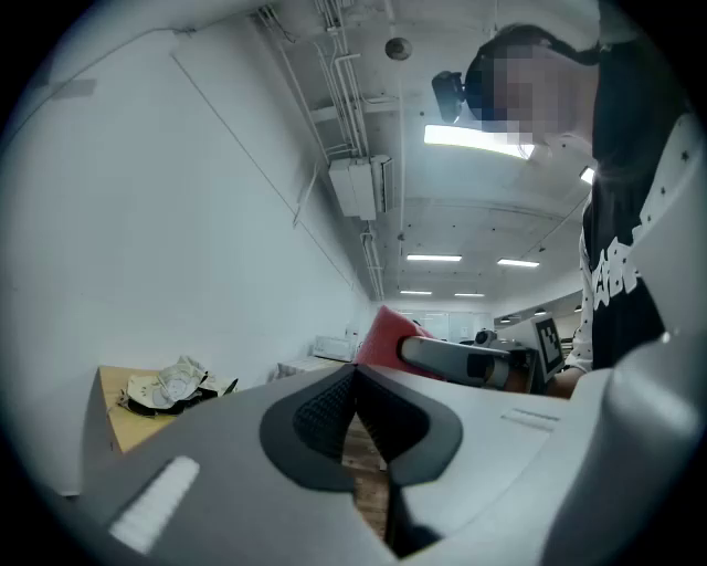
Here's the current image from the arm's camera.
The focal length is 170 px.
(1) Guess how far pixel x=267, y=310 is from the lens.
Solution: Roughly 1.264 metres
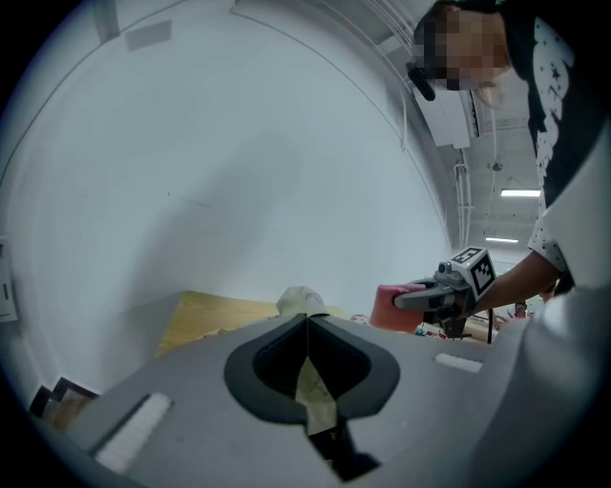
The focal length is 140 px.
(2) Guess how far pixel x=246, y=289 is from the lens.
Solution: Roughly 0.437 metres
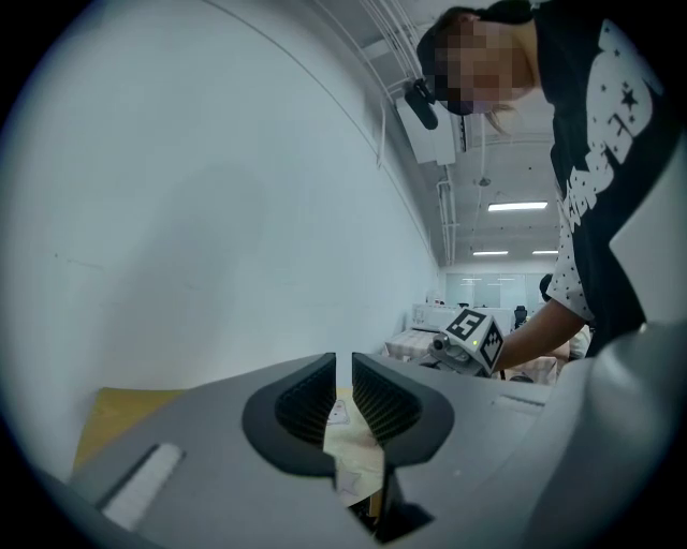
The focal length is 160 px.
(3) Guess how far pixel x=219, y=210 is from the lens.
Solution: Roughly 0.336 metres
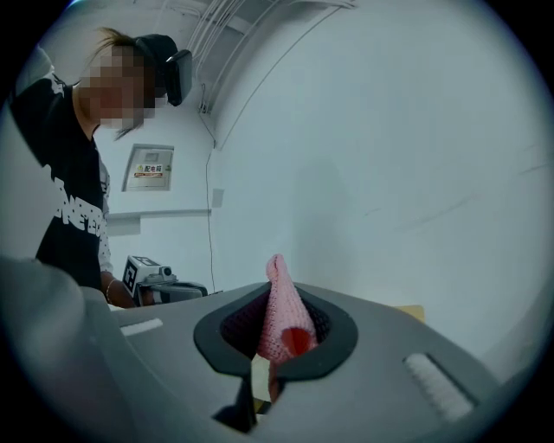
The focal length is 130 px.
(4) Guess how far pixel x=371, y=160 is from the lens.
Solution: Roughly 0.323 metres
